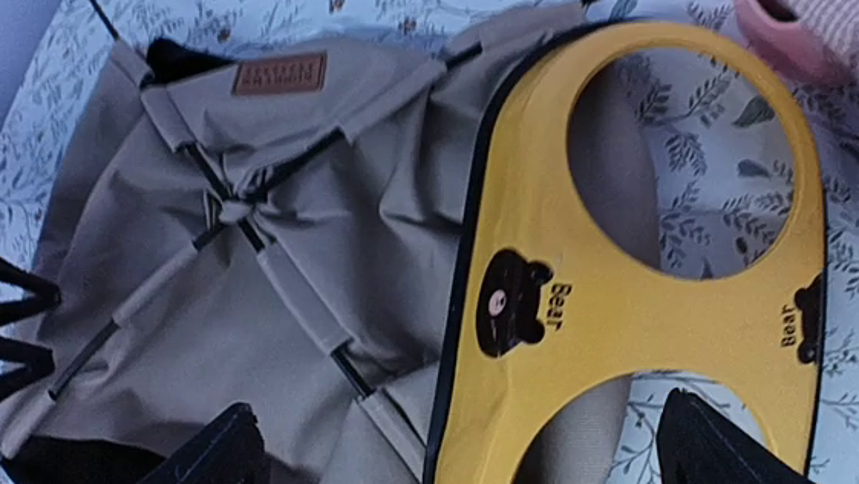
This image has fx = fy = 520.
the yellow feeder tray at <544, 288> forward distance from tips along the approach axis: 11.5 centimetres
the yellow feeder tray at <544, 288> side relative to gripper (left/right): right
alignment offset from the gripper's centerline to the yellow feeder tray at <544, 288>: 3.7 centimetres to the right; 5.4 centimetres down
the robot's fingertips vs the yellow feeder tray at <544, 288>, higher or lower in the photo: lower
